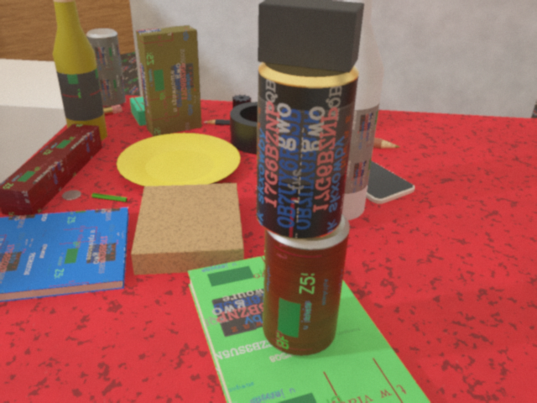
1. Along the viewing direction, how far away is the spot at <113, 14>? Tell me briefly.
168in from the camera.
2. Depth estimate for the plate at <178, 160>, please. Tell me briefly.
30in from the camera.
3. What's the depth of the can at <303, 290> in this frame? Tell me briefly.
Around 15in.
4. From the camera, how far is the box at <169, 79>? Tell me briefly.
32in, roughly.
